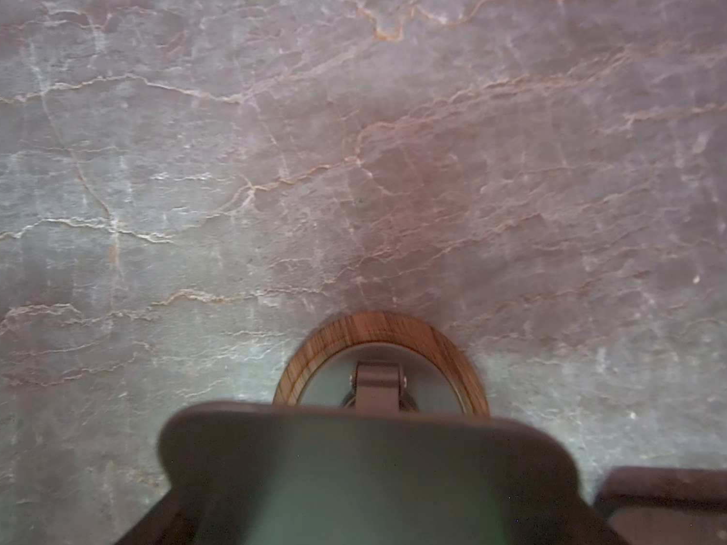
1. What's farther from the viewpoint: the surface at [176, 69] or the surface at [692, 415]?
The surface at [176, 69]
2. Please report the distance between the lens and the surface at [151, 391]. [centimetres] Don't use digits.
Fifteen centimetres
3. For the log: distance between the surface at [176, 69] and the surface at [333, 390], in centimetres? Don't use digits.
Seventeen centimetres
